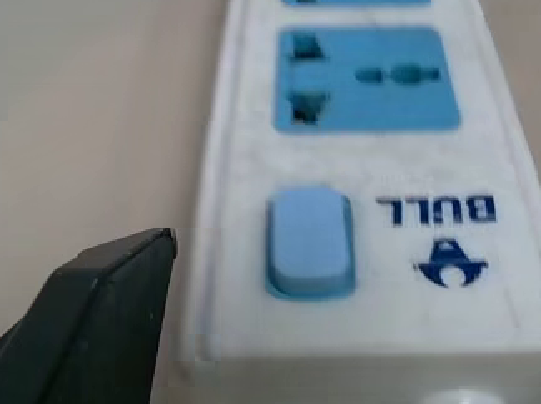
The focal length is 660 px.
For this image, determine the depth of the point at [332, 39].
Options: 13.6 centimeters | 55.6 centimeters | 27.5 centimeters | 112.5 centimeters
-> 13.6 centimeters
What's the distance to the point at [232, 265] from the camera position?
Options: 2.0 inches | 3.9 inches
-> 3.9 inches
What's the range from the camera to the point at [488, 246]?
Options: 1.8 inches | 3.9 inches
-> 3.9 inches
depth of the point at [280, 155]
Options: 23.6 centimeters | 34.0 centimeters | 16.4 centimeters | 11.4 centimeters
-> 11.4 centimeters
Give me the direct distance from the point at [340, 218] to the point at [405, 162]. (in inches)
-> 0.8 inches
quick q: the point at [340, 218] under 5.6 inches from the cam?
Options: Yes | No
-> Yes
